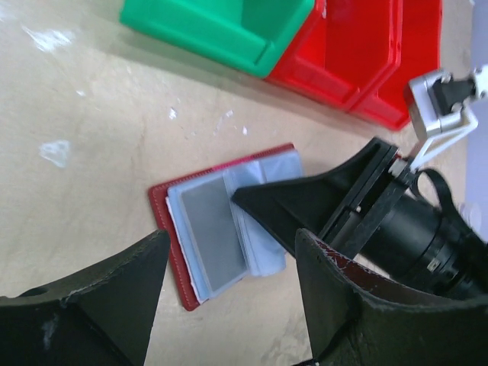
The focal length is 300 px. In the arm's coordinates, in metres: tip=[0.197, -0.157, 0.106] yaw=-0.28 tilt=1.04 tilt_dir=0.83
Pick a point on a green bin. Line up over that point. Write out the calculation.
Green bin: at (246, 34)
Going straight down, the gripper lands at: (161, 223)
Gap right in the image ≈ 0.045 m
Gap up in the image ≈ 0.140 m
Image right, in the arm's axes = (cos(yaw), sin(yaw)) = (cos(-0.28), sin(-0.28)) = (0.961, -0.276)
Image up, in the arm's axes = (-sin(yaw), cos(yaw)) = (0.276, 0.961)
Move = gap right · image right + gap up · image up = 0.045 · (0.961, -0.276) + 0.140 · (0.276, 0.961) = (0.082, 0.122) m
New position = tip + move = (0.197, -0.157) + (0.082, 0.122) = (0.279, -0.035) m
Length of the move = √(0.082² + 0.122²) = 0.147 m
Lined up to begin with (within 0.02 m)? 0.147 ≥ 0.02, so no
